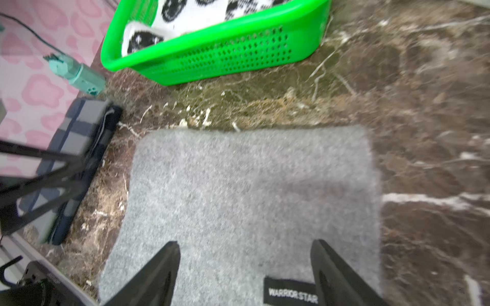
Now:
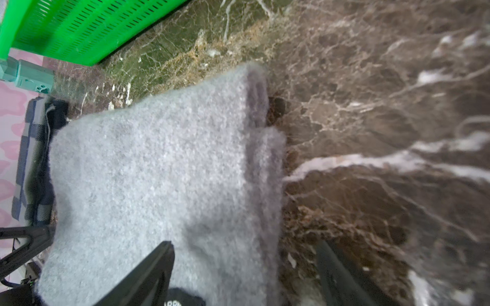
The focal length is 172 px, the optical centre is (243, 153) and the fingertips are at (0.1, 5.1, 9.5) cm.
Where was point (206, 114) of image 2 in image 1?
[337, 153]
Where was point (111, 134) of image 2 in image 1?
[227, 150]
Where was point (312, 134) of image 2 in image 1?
[388, 176]
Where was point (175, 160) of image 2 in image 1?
[306, 178]
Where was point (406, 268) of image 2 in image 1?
[463, 273]
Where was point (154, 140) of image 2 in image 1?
[281, 162]
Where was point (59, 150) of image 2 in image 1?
[146, 152]
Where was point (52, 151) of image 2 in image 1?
[137, 152]
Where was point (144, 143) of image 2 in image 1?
[269, 162]
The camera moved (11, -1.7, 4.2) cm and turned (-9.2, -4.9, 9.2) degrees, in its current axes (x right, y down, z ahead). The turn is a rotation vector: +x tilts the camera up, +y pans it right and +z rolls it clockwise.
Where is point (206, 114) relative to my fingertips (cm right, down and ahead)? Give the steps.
Match in image 1: (337, 153)
Lens distortion: small
With the camera's turn undone = (337, 153) rotated by (9.2, 4.9, -9.2) degrees = (356, 107)
Disparity in x = 356 - 206 = 150 px
Pixels from centre = 356 - 243 = 113 px
Depth = (focal length · move right - pixels from centre · move ahead) / disparity = (172 · 11 - 113 · 4.2) / 150 = (1892 - 474.6) / 150 = 1417.4 / 150 = 9.4 cm
Right of the camera ≈ -2.0 cm
Down from the camera ≈ -2.0 cm
Offset = (right, down, depth) - fingertips = (-2.0, -2.0, 9.4) - (0.1, 5.1, 9.5) = (-2.1, -7.1, -0.1) cm
Between the fingers? no
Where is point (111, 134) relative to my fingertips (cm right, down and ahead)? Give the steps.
Match in image 1: (227, 150)
Lens distortion: small
With the camera's turn undone = (227, 150) rotated by (9.2, 4.9, -9.2) degrees = (239, 124)
Disparity in x = 239 - 111 = 128 px
Pixels from centre = 239 - 243 = -4 px
Depth = (focal length · move right - pixels from centre · move ahead) / disparity = (172 · 11 - (-4) · 4.2) / 128 = (1892 - (-16.8)) / 128 = 1908.8 / 128 = 14.9 cm
Right of the camera = (x - centre x) · depth / focal length = (111 - 243) · 14.9 / 172 = -11.4 cm
Down from the camera = (y - centre y) · depth / focal length = (134 - 153) · 14.9 / 172 = -1.6 cm
Offset = (right, down, depth) - fingertips = (-11.4, -1.6, 14.9) - (0.1, 5.1, 9.5) = (-11.5, -6.7, 5.4) cm
Between the fingers? no
